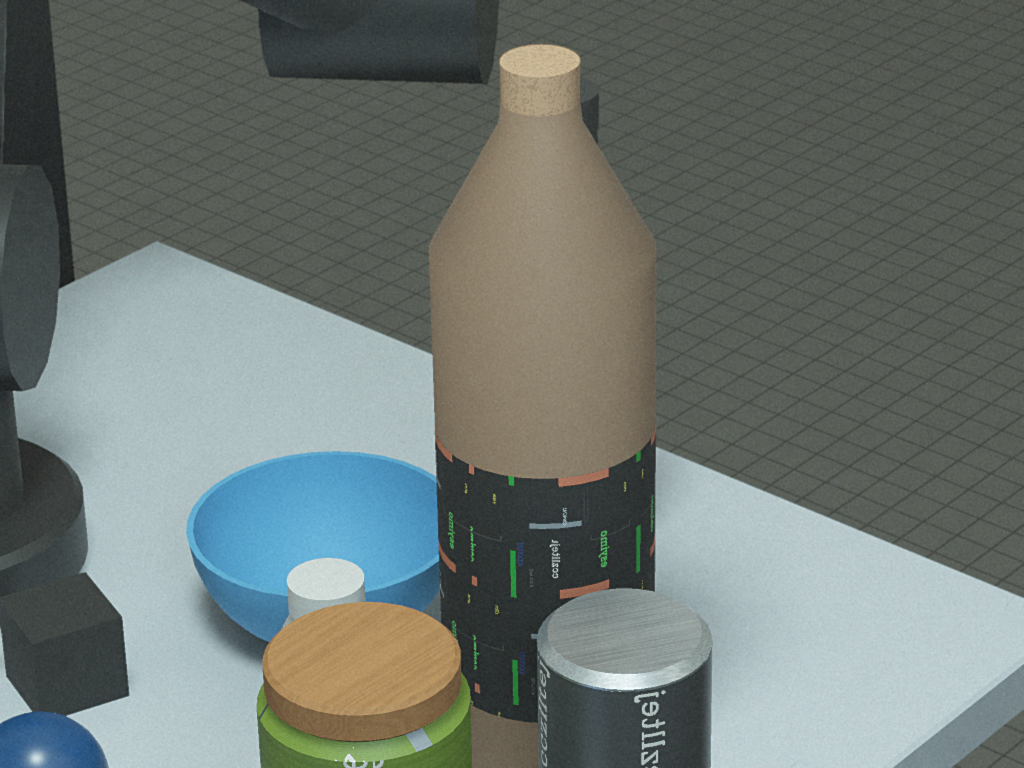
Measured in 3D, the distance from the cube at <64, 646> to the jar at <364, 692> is 0.26m.
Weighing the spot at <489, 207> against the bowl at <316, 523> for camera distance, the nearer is the spot at <489, 207>.
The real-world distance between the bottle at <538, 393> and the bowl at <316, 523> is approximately 0.27m.
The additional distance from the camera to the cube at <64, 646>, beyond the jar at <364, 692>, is 0.22m.
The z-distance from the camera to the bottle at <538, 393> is 1.25m.
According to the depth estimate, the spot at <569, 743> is 1.23m from the camera.
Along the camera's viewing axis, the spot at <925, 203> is 3.70m out.
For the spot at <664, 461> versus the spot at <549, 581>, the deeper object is the spot at <664, 461>.
